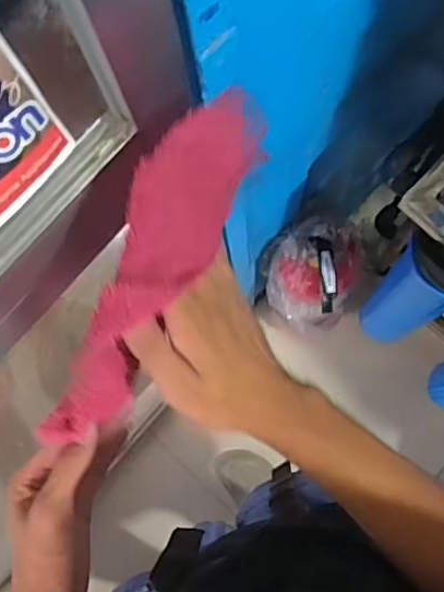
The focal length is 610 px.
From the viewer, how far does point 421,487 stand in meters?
0.362

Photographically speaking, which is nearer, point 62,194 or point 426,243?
point 62,194

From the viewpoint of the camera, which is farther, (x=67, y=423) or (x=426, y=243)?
(x=426, y=243)

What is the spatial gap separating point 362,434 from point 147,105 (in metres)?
0.243

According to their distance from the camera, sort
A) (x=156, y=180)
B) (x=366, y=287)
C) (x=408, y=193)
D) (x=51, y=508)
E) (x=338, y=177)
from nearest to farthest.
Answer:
(x=156, y=180)
(x=51, y=508)
(x=408, y=193)
(x=338, y=177)
(x=366, y=287)

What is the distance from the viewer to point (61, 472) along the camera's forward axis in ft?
1.276

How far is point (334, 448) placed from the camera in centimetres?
37.5

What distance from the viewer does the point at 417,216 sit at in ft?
2.244

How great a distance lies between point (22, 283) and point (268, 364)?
16.8cm

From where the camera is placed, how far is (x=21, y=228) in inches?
14.87

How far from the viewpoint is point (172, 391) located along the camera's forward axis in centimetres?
35.0

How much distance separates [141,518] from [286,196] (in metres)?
0.782

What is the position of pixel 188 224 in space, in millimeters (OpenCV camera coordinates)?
(-19, -40, 349)

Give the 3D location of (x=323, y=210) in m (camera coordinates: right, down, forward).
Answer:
(0.201, -0.167, 1.210)

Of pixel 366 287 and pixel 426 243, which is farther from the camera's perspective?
pixel 366 287

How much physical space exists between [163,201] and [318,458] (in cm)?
17.9

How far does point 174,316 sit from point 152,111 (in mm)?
130

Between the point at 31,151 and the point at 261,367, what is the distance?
0.177 m

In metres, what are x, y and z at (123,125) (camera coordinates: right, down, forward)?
(-0.059, -0.103, 0.382)

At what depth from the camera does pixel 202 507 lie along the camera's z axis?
1285 millimetres

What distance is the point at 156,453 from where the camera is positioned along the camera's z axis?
130.7 cm

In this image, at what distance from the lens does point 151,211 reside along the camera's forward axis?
0.338 meters

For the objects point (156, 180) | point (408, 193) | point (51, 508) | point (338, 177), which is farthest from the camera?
point (338, 177)
